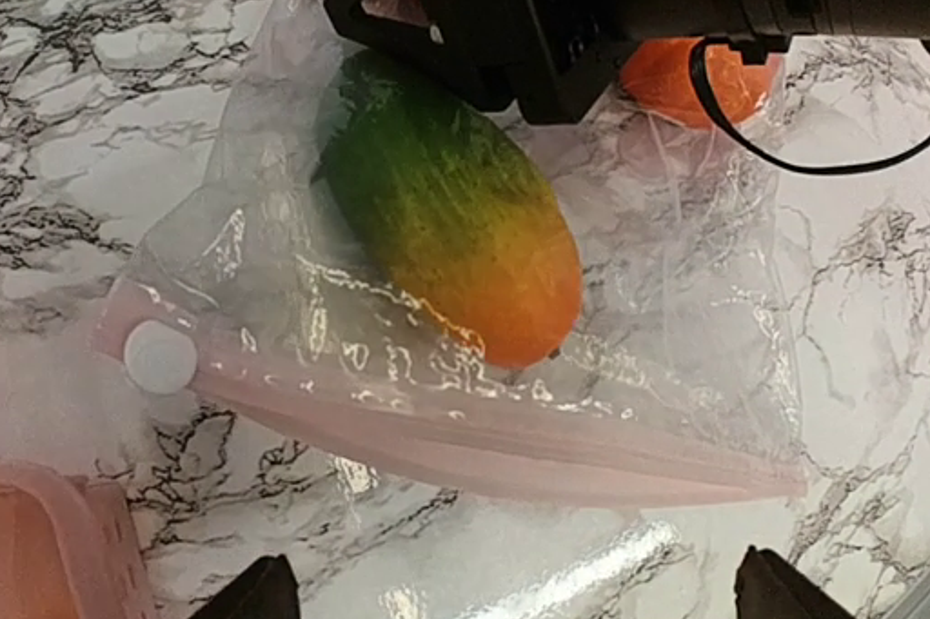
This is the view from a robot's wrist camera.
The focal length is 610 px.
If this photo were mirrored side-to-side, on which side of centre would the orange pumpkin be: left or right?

left

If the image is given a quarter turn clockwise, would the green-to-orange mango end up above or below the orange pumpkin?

above

